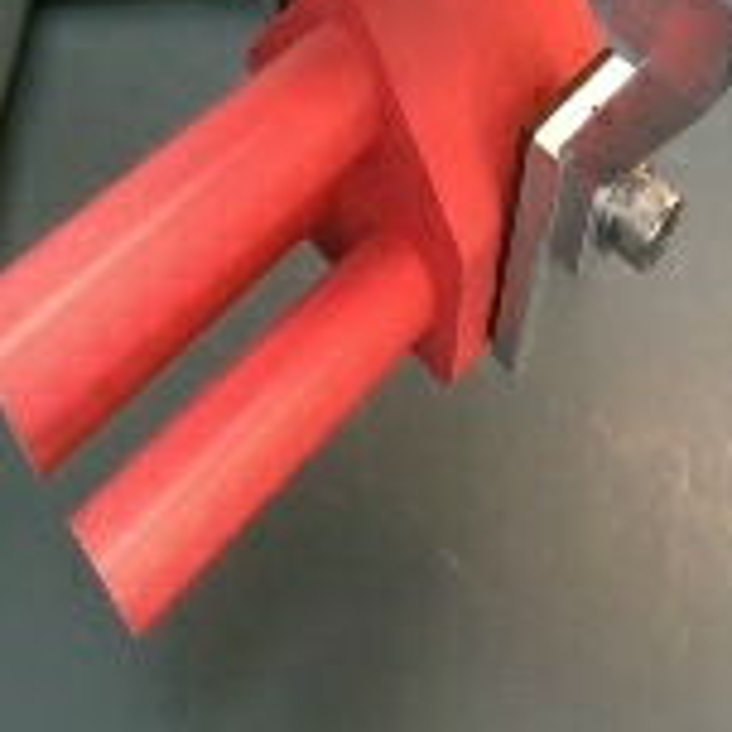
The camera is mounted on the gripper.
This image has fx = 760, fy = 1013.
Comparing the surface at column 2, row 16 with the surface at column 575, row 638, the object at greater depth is the surface at column 2, row 16.
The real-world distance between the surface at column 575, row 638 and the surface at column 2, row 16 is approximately 9 in.
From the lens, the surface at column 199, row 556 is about 4 in away.
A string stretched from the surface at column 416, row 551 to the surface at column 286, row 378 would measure 3 in.
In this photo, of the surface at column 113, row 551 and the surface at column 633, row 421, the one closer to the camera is the surface at column 113, row 551.
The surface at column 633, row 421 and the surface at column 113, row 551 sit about 5 in from each other.
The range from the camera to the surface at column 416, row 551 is 7 in.
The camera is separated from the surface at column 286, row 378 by 5 in.
